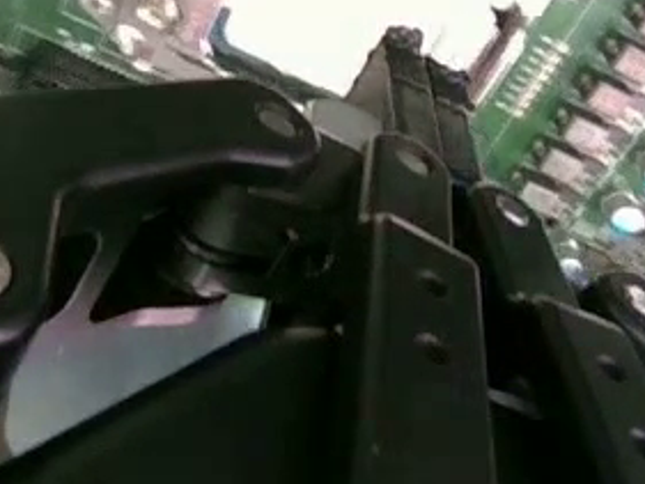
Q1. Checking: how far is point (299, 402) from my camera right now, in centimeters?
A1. 8.0 centimeters

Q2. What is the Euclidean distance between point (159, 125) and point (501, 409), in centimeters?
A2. 4.7 centimeters

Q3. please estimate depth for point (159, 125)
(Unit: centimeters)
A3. 9.9 centimeters

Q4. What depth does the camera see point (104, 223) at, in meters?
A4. 0.094 meters

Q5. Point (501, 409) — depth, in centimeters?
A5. 9.2 centimeters

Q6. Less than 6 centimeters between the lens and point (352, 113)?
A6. Nope

